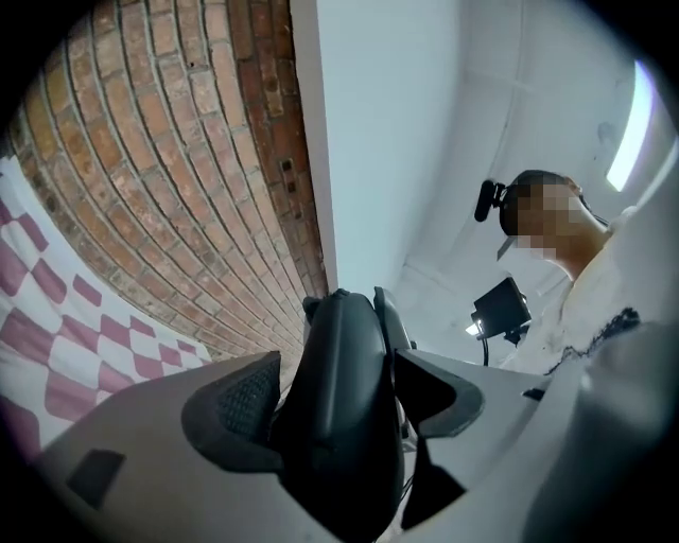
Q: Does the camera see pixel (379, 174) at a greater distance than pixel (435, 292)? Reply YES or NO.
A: NO
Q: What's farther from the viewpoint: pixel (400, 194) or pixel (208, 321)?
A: pixel (400, 194)
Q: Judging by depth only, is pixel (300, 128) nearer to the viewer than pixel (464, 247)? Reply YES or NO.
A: YES
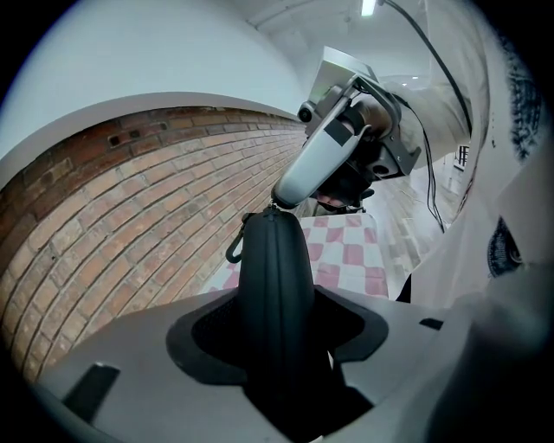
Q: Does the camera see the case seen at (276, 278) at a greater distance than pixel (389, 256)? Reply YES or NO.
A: NO
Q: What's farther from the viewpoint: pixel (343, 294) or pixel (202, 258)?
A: pixel (202, 258)
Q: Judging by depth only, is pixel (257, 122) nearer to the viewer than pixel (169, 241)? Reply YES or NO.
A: NO
